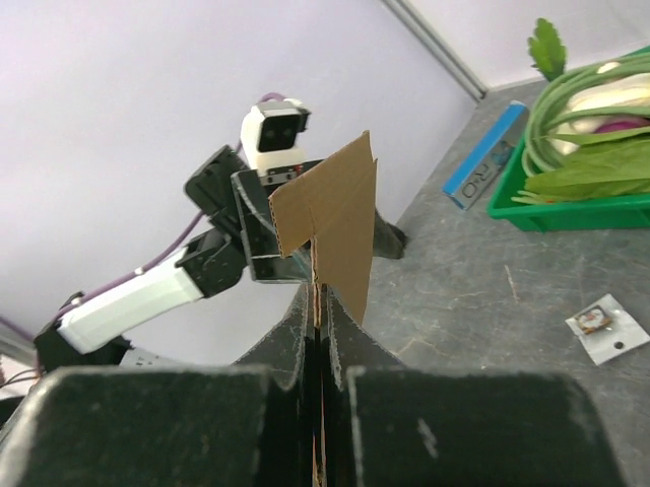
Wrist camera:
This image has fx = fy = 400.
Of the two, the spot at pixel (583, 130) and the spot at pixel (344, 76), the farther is the spot at pixel (344, 76).
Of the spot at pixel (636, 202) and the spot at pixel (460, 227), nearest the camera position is the spot at pixel (636, 202).
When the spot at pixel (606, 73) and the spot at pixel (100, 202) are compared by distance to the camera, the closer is the spot at pixel (606, 73).
